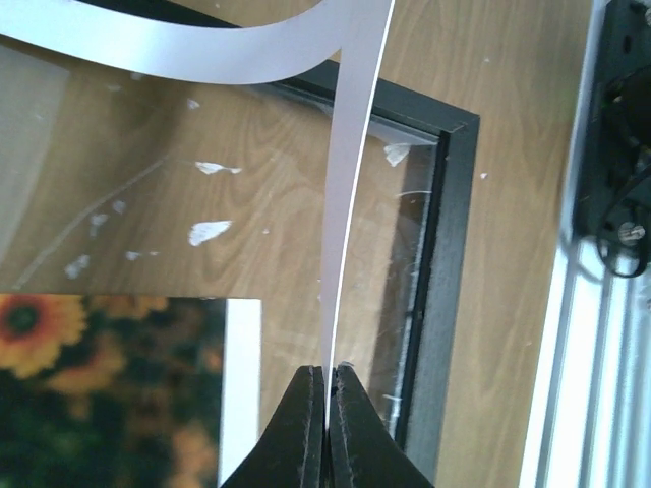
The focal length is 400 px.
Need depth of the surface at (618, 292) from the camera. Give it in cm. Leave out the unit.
26.5
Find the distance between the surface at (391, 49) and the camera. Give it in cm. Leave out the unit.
25.1
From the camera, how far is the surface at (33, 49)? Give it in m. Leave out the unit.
0.197
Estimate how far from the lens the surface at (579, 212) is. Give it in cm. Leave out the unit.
26.5
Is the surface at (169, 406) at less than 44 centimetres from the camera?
Yep
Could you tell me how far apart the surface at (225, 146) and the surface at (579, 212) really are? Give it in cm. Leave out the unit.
23.2
